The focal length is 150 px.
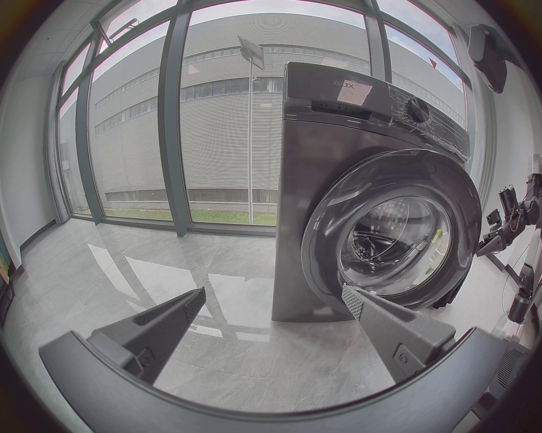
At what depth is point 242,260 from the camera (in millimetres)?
917

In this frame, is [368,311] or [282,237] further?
[282,237]

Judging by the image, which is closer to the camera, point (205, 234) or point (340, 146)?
point (340, 146)

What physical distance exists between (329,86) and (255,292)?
826mm

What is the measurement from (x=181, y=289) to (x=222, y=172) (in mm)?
825

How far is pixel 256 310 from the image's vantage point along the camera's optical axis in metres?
0.609

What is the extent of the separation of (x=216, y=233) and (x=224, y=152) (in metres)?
0.647

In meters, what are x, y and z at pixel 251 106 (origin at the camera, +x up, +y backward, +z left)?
(0.732, -0.831, 0.127)

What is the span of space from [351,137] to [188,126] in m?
1.127

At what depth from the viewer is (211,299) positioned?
641 mm

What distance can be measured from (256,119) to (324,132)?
0.819m

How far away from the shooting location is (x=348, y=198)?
0.269 meters

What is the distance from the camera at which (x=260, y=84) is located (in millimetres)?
762

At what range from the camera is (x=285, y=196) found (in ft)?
1.010

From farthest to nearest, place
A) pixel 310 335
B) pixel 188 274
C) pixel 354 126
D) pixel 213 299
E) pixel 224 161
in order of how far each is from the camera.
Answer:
pixel 224 161
pixel 188 274
pixel 213 299
pixel 310 335
pixel 354 126

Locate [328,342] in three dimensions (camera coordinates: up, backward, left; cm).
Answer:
(-51.9, -46.0, -23.6)

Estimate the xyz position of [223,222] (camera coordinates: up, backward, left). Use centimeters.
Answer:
(-5.7, -123.0, 40.2)

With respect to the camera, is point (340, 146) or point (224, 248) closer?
point (340, 146)

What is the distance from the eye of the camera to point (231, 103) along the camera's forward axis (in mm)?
825

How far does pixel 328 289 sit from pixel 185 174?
1.210m

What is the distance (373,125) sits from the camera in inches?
8.70

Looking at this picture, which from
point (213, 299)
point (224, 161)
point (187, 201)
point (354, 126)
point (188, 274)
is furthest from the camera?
point (187, 201)

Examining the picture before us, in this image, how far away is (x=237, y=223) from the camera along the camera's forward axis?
122.5 cm
